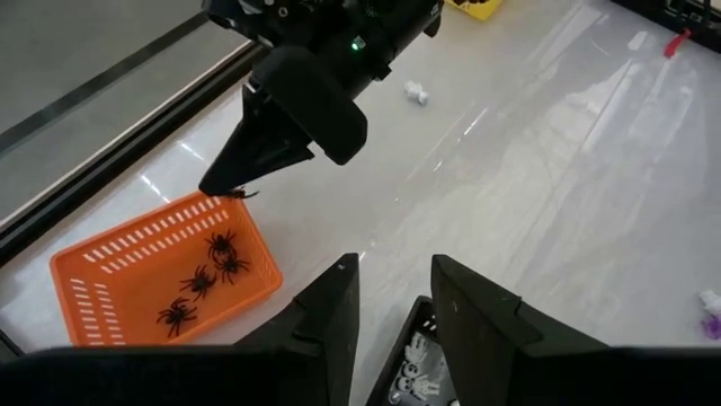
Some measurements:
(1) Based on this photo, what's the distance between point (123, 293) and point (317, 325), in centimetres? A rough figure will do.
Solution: About 34 cm, straight-line.
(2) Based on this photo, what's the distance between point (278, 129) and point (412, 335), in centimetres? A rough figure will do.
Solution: About 22 cm, straight-line.
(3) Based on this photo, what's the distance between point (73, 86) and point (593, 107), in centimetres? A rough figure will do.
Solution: About 189 cm, straight-line.
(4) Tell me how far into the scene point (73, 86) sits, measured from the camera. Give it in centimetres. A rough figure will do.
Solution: I'd say 153 cm.
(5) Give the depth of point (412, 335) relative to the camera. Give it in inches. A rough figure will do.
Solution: Estimated at 13 in.
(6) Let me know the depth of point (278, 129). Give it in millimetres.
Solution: Somewhere near 226 mm.
